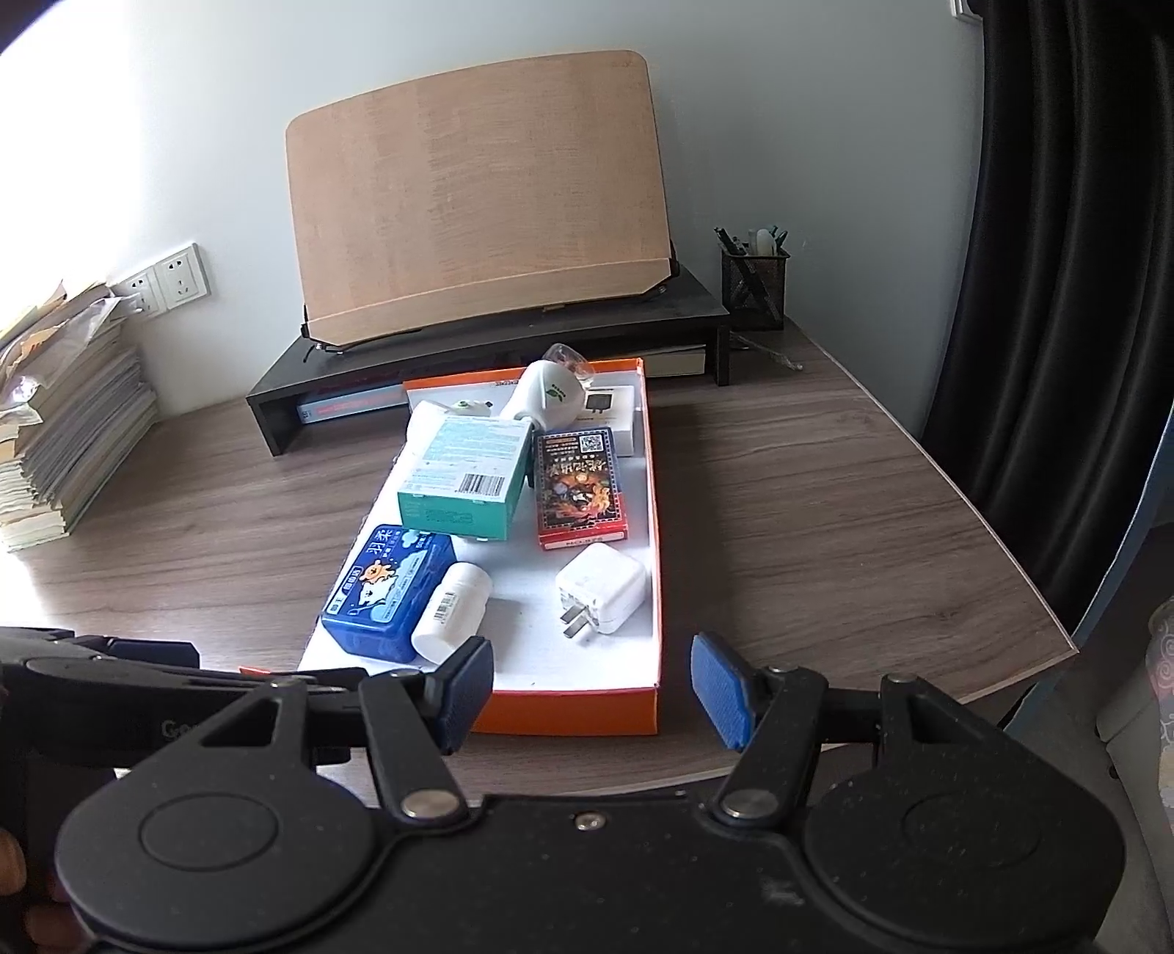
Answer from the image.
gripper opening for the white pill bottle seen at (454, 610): 3cm
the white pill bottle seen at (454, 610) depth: 29cm
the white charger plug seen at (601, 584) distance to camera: 30cm
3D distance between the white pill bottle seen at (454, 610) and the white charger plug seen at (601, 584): 8cm
